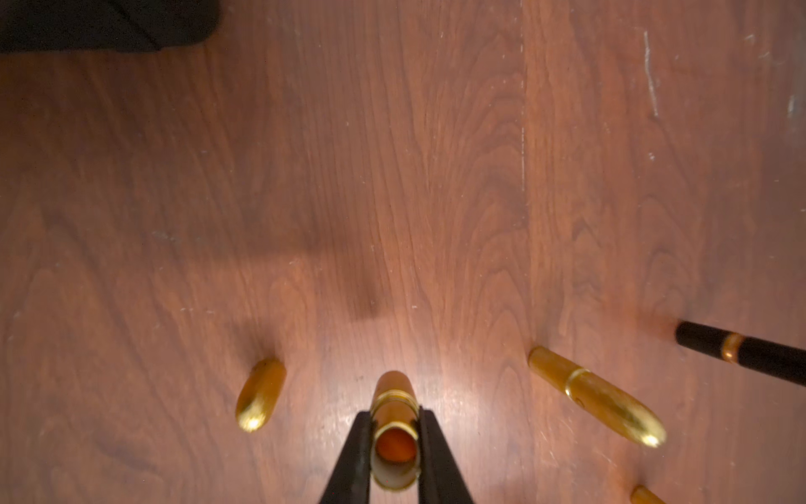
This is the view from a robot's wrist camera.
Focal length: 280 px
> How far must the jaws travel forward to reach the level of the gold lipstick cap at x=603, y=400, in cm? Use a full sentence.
For the fingertips to be even with the gold lipstick cap at x=603, y=400, the arm must advance 3.6 centimetres.
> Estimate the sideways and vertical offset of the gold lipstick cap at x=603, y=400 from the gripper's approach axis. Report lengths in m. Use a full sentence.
The in-plane displacement from the gripper axis to the gold lipstick cap at x=603, y=400 amounts to 0.106 metres to the right and 0.037 metres down.
